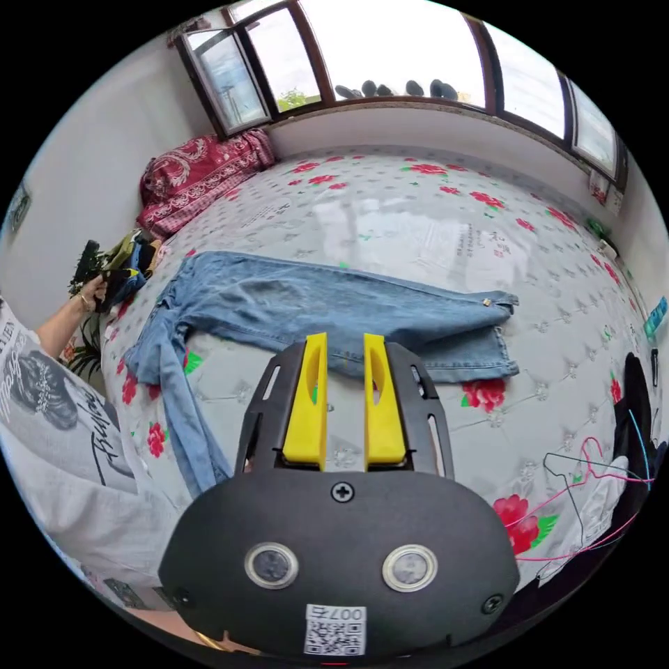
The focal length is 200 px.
(1) Find the real distance, not the image one, between the spot at (222, 440) and the spot at (318, 485). Use m.
Solution: Approx. 0.308 m.
(2) Find the real distance, not the image one, between the spot at (368, 289) and the spot at (349, 277). Use m.
Solution: Approx. 0.051 m.
(3) Find the real distance, not the image one, between the spot at (291, 168) and the spot at (444, 274). Use m.
Solution: Approx. 1.260 m.
(4) Report the depth value at the spot at (318, 485). Use m.
Solution: Approx. 0.046 m.
(5) I'm trying to figure out if the spot at (444, 274) or the spot at (291, 168) is closer to the camera. Which?
Solution: The spot at (444, 274).
(6) Who is nearer to the camera, the spot at (222, 440) or the spot at (368, 289)?
Solution: The spot at (222, 440).
(7) Is it more than 0.2 m from the camera to the spot at (352, 220)? Yes or no?
Solution: Yes.
